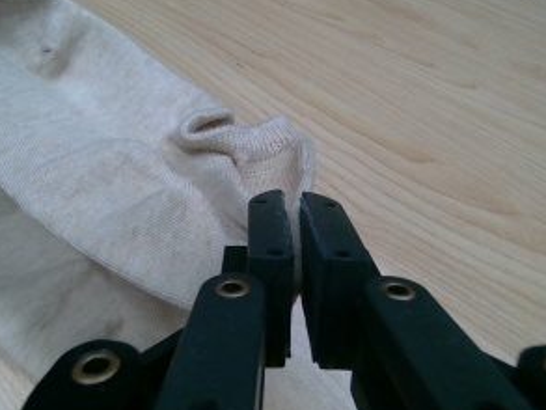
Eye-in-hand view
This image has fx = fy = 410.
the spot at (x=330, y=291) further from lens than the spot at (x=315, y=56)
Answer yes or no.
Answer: No.
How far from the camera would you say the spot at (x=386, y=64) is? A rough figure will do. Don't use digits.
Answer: Two hundred ninety-six millimetres.
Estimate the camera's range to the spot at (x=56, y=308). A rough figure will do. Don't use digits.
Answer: One hundred thirty-nine millimetres.
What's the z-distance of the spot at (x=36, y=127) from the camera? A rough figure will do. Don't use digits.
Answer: One hundred twenty-five millimetres.
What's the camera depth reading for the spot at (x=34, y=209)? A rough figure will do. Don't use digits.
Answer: Ninety-eight millimetres.
